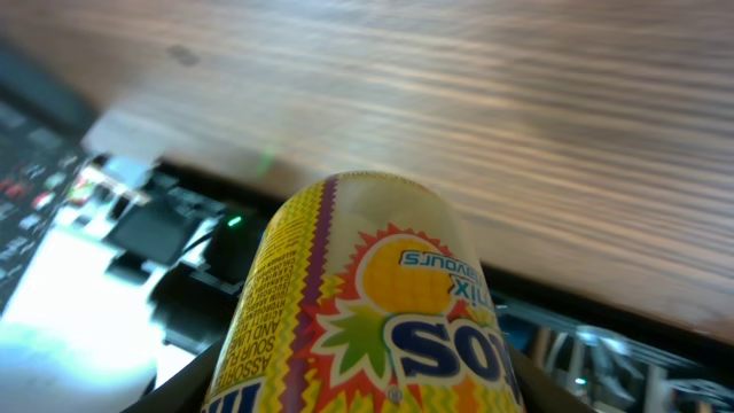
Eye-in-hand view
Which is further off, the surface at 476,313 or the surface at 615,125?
surface at 615,125
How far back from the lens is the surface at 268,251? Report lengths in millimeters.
84
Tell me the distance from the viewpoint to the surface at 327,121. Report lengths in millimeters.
197
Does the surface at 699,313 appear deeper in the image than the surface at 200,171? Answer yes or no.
No
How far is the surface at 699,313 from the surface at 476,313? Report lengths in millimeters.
246
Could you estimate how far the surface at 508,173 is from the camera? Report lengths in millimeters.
172
